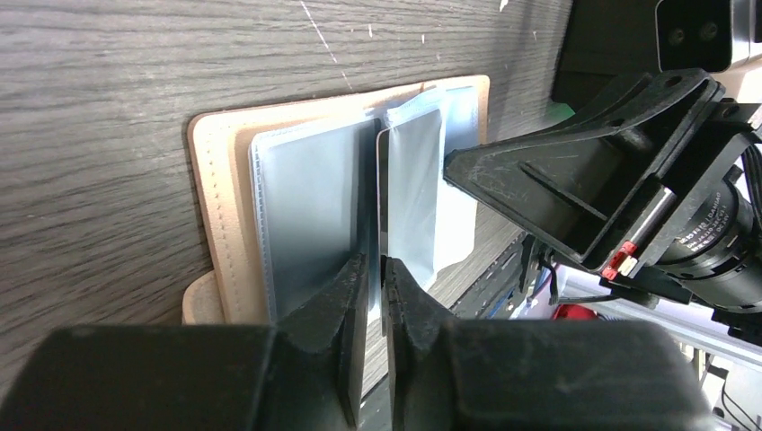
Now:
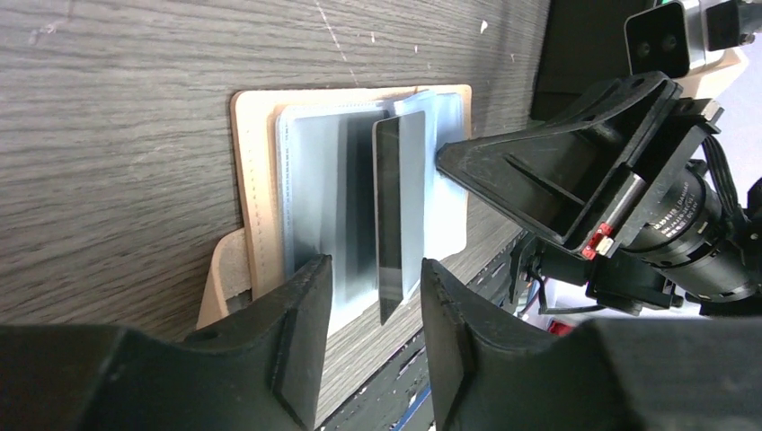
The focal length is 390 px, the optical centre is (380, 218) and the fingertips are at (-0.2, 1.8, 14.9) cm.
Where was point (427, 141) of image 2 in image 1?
[434, 143]
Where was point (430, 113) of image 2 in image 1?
[439, 114]
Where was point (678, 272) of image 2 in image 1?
[699, 284]
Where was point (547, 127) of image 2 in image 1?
[568, 132]
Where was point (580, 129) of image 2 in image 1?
[606, 136]
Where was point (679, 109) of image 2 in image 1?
[720, 113]
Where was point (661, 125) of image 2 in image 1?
[698, 130]
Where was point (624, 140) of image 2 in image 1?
[655, 147]
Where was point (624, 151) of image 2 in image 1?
[655, 160]
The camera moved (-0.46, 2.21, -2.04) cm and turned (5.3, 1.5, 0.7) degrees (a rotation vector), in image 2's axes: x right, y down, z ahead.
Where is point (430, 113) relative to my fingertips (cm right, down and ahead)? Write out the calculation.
In image 1: (439, 114)
Lens distortion: small
Corrected for the turn = (439, 114) rotated by (-5.3, -1.5, -0.7) degrees = (426, 151)
Parallax in y = 151 − 113 = 38 px
Pixels from centre = 151 − 218 = -67 px
Depth = (focal length × move down − pixels from centre × move ahead) ÷ parallax = (390 × 2.21 − (-67) × (-2.04)) ÷ 38 = (861.9 − 136.68) ÷ 38 = 725.22 ÷ 38 = 19.1 cm
Right of the camera = (x − centre x) × depth ÷ focal length = (430 − 380) × 19.1 ÷ 390 = 2.4 cm
Down from the camera = (y − centre y) × depth ÷ focal length = (113 − 218) × 19.1 ÷ 390 = -5.1 cm
Offset = (right, down, depth) − fingertips = (2.4, -5.1, 19.1) − (-0.2, 1.8, 14.9) = (2.6, -6.9, 4.2) cm
Between the fingers? no
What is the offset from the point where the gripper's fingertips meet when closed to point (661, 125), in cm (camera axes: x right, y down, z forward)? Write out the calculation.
In image 1: (698, 130)
Lens distortion: small
Corrected for the turn = (698, 130) rotated by (-5.3, -1.5, -0.7) degrees = (675, 165)
Parallax in y = 165 − 125 = 40 px
Pixels from centre = 165 − 218 = -53 px
Depth = (focal length × move down − pixels from centre × move ahead) ÷ parallax = (390 × 2.21 − (-53) × (-2.04)) ÷ 40 = (861.9 − 108.12) ÷ 40 = 753.78 ÷ 40 = 18.8 cm
Right of the camera ≈ 13.7 cm
Down from the camera ≈ -4.6 cm
Offset = (right, down, depth) − fingertips = (13.7, -4.6, 18.8) − (-0.2, 1.8, 14.9) = (13.9, -6.4, 3.9) cm
Between the fingers? no
